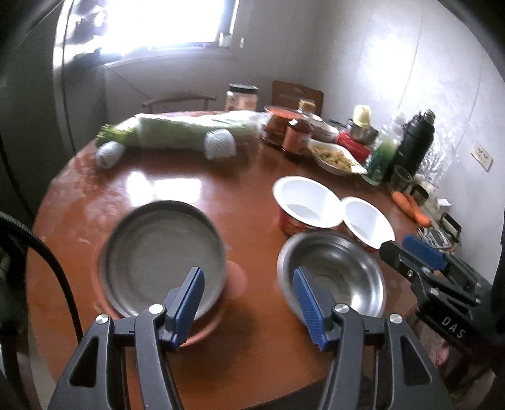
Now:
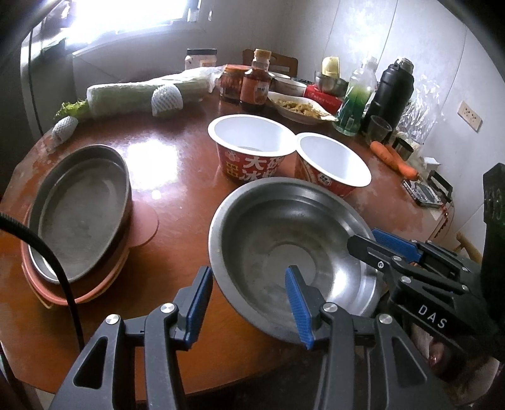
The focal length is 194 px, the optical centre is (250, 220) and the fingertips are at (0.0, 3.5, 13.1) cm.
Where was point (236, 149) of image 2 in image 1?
[300, 218]
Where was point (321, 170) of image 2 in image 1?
[360, 237]
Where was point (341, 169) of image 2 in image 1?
[371, 231]
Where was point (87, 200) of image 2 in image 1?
[172, 251]
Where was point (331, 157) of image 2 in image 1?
[365, 220]
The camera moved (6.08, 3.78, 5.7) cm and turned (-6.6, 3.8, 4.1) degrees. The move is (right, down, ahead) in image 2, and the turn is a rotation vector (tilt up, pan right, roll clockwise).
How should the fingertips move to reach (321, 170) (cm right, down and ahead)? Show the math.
Match in image 1: (360, 237)
Lens distortion: too large to triangulate
Estimated depth ~ 18.4 cm
Right of the camera ~ 7.2 cm
Down from the camera ~ -5.1 cm
From the fingertips = (right, down, depth) - fingertips = (7.2, -5.1, 18.4) - (0.0, 3.5, 13.1) = (7.2, -8.6, 5.3) cm
Would the fingertips close on that exact spot? no
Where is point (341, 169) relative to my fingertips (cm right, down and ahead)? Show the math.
Match in image 1: (371, 231)
Lens distortion: too large to triangulate
Estimated depth ~ 25.5 cm
Right of the camera ~ 13.3 cm
Down from the camera ~ -7.4 cm
From the fingertips = (right, down, depth) - fingertips = (13.3, -7.4, 25.5) - (0.0, 3.5, 13.1) = (13.3, -10.9, 12.4) cm
Would the fingertips close on that exact spot? no
